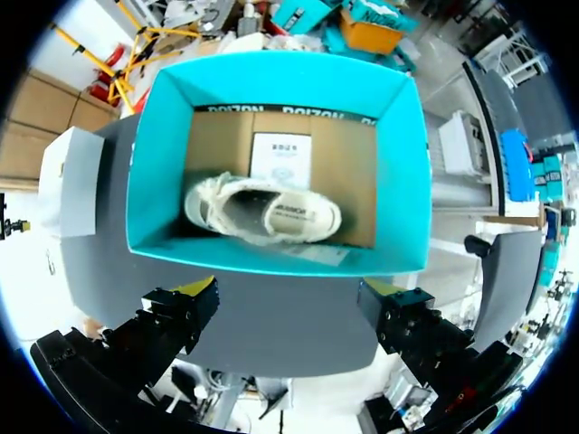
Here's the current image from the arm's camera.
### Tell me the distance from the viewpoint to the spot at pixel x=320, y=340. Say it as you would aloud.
three hundred fifty-two millimetres

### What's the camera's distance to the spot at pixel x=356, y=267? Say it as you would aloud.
two hundred fourteen millimetres

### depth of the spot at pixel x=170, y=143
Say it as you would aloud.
two hundred seventy-four millimetres

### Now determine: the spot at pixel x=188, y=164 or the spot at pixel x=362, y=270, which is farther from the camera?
the spot at pixel x=188, y=164

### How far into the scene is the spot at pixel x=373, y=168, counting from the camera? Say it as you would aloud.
three hundred forty-two millimetres

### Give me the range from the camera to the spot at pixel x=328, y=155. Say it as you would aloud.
three hundred forty-three millimetres

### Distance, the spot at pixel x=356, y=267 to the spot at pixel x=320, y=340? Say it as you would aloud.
two hundred fifty-six millimetres

